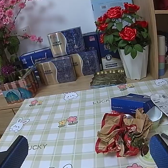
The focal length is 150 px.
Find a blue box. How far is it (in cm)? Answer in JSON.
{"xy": [130, 102], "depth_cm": 43.9}
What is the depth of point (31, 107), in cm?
72.3
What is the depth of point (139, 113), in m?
0.38
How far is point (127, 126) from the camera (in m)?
0.37
